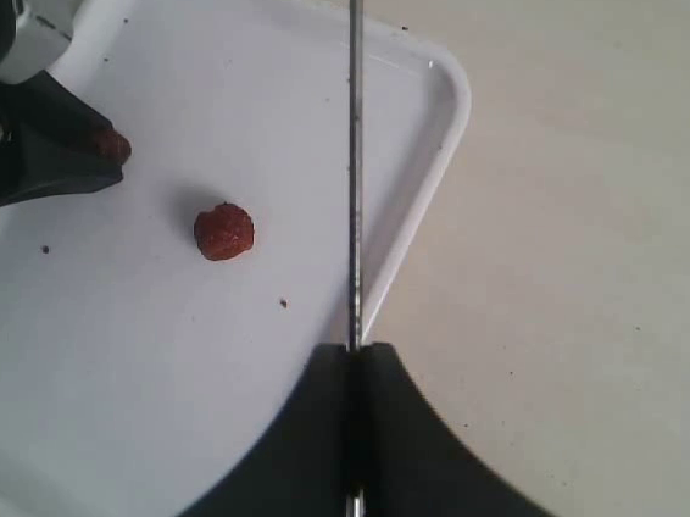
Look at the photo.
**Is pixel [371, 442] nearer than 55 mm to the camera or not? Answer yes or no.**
No

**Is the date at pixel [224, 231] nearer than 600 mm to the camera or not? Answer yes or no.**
Yes

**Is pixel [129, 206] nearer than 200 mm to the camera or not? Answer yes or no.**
No

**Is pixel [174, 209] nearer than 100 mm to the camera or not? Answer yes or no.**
No

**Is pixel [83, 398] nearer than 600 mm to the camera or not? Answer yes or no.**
Yes

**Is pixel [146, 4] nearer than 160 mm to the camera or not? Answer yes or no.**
No

